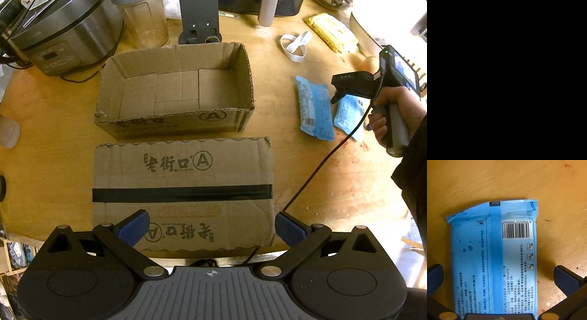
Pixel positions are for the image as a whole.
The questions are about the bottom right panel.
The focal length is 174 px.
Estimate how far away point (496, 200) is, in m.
0.16
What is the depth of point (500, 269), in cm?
13.7
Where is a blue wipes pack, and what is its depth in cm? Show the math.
Location: (495, 258)
Opposite edges: (451, 259), (536, 259)
Span in the image = 536 - 451 = 85 px
Physical span: about 7.1 cm
Distance = focal length * physical span / span in the image = 174 * 7.1 / 85 = 14.5 cm
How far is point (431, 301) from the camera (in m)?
0.07
